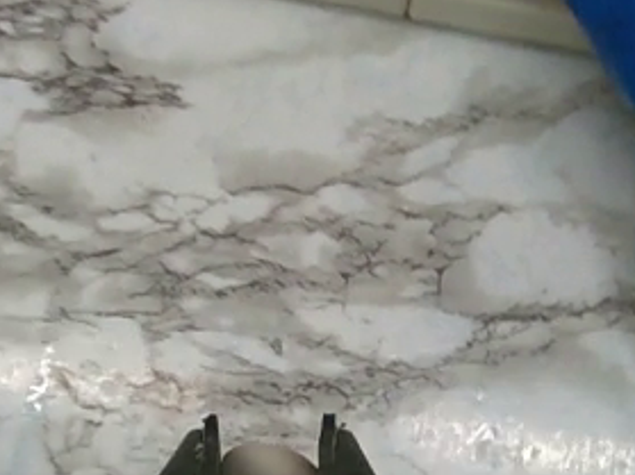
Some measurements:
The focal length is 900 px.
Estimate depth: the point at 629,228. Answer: About 40.2 centimetres from the camera.
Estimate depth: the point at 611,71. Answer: About 35.8 centimetres from the camera.
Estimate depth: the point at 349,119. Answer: About 41.3 centimetres from the camera.
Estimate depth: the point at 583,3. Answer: About 35.2 centimetres from the camera.
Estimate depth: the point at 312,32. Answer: About 42.5 centimetres from the camera.
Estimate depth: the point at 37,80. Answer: About 41.4 centimetres from the camera.
